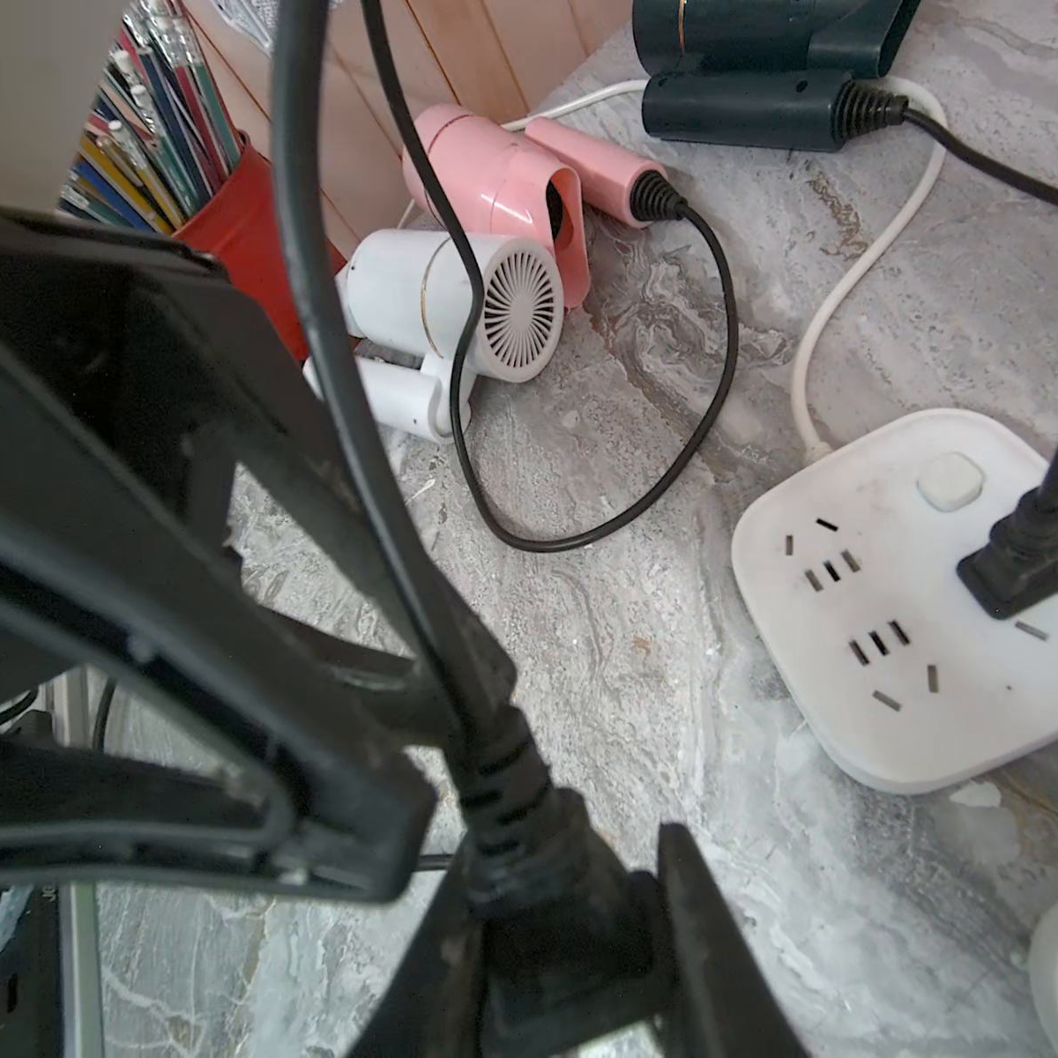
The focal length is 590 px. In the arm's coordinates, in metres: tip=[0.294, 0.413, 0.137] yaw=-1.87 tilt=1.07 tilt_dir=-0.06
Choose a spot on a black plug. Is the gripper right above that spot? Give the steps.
Black plug: pixel (548, 906)
Where the gripper would land: (585, 858)
Offset right in the image ≈ 0.007 m (measured parallel to the ground, though from here the point appears left of the landing spot)
Offset up in the image ≈ -0.006 m
Image right, in the arm's axes = (cos(yaw), sin(yaw)) = (cos(-1.87), sin(-1.87)) = (-0.295, -0.956)
Image up, in the arm's axes = (-sin(yaw), cos(yaw)) = (0.956, -0.295)
Move = offset right × image right + offset up × image up = 0.007 × (-0.295, -0.956) + (-0.006) × (0.956, -0.295) = (-0.008, -0.005) m
Target = tip + move = (0.294, 0.413) + (-0.008, -0.005) = (0.286, 0.408) m
Distance to move = √((-0.008)² + (-0.005)²) = 0.009 m
Lined up (within 0.02 m)? 0.009 < 0.02, so yes
